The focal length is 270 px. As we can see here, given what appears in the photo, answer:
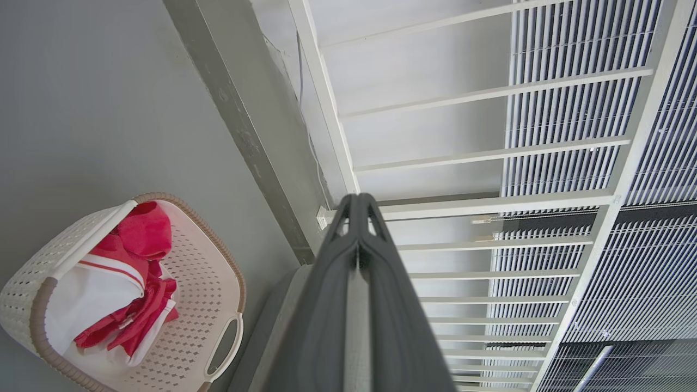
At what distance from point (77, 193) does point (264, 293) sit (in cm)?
51.4

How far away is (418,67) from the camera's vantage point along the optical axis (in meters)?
0.870

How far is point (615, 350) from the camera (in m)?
1.297

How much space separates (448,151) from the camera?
102.8cm

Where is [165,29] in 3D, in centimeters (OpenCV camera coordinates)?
(-37.1, -32.1, 52.2)

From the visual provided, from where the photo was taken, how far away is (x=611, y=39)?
58.7cm

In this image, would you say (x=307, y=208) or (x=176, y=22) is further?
(x=307, y=208)

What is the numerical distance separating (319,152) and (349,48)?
15.27 inches

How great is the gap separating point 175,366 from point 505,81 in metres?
1.092

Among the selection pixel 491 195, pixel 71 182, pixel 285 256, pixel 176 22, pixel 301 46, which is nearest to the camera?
pixel 71 182

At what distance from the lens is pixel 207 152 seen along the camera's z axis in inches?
23.81

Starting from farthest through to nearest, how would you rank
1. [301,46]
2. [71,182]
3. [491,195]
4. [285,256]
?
[491,195], [285,256], [301,46], [71,182]

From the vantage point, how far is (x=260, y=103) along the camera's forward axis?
0.707 m

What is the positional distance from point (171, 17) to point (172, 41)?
5.0cm

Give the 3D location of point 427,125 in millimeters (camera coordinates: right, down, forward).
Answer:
(297, -229, 982)

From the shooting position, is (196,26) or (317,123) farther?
(317,123)

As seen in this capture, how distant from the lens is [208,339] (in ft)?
1.412

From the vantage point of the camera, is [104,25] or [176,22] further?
[176,22]

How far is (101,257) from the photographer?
11.68 inches

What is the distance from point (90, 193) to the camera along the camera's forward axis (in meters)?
0.377

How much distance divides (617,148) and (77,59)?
4.045 ft

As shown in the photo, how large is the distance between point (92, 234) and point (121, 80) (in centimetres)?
31.7

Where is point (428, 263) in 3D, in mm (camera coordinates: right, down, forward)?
(373, 350, 1217)
